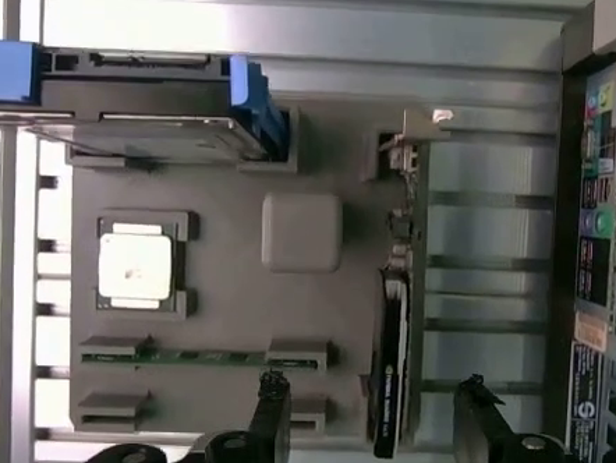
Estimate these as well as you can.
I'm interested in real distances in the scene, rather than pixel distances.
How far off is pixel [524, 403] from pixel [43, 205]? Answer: 328 millimetres.
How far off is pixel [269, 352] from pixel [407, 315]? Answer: 94 millimetres.
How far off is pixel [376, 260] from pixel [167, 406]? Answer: 157 millimetres.
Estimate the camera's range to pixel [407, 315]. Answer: 263 millimetres.
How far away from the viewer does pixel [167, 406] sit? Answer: 344 millimetres.
